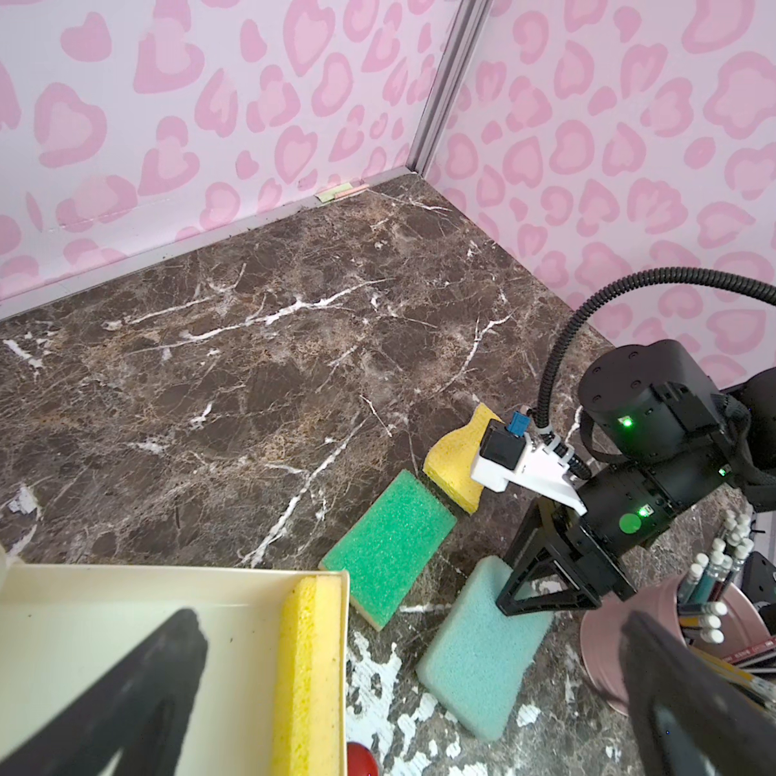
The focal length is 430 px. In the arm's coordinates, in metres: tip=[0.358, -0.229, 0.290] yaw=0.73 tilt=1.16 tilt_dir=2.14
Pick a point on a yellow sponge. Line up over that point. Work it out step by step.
Yellow sponge: at (451, 456)
Spot straight below the gripper: (305, 695)
Error right in the picture ≈ 0.133 m
Error up in the picture ≈ 0.198 m
Picture right, in the arm's axes = (cos(yaw), sin(yaw)) = (cos(0.73), sin(0.73)) = (0.745, 0.667)
Picture up, in the arm's axes = (-sin(yaw), cos(yaw)) = (-0.667, 0.745)
Move = error right × picture right + error up × picture up = 0.133 × (0.745, 0.667) + 0.198 × (-0.667, 0.745) = (-0.033, 0.236) m
Goal = tip + move = (0.358, -0.229) + (-0.033, 0.236) = (0.325, 0.007) m
Length of the move = √((-0.033)² + 0.236²) = 0.238 m
Lined up before the move (within 0.02 m)? 0.238 ≥ 0.02, so no
